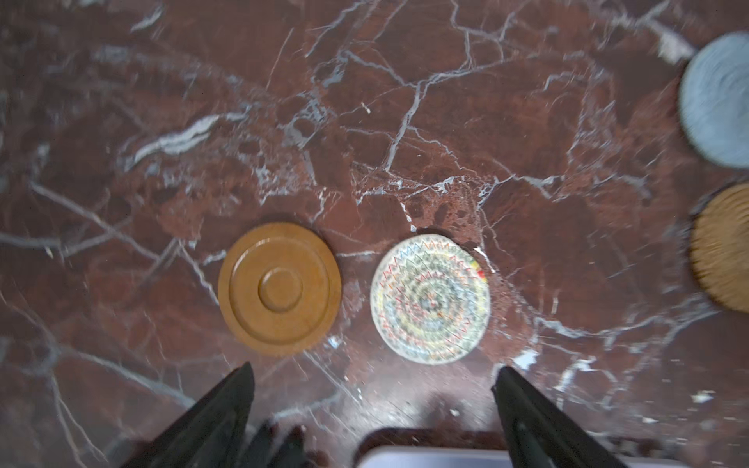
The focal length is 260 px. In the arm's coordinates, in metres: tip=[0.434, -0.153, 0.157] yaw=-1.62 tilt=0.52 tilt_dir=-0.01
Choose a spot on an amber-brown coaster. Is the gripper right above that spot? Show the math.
Amber-brown coaster: at (279, 278)
Where the gripper would land: (374, 303)
Offset right in the image ≈ -0.085 m
Offset up in the image ≈ 0.021 m
Image right, in the arm's axes = (cos(yaw), sin(yaw)) = (cos(-1.62), sin(-1.62)) = (-0.049, -0.999)
Image up, in the arm's axes = (-sin(yaw), cos(yaw)) = (0.999, -0.049)
Move = offset right × image right + offset up × image up = -0.085 × (-0.049, -0.999) + 0.021 × (0.999, -0.049) = (0.025, 0.084) m
Goal = tip + move = (0.434, -0.153) + (0.025, 0.084) = (0.459, -0.069) m
Distance to move = √(0.025² + 0.084²) = 0.088 m
Lined up (within 0.02 m)? 0.088 ≥ 0.02, so no
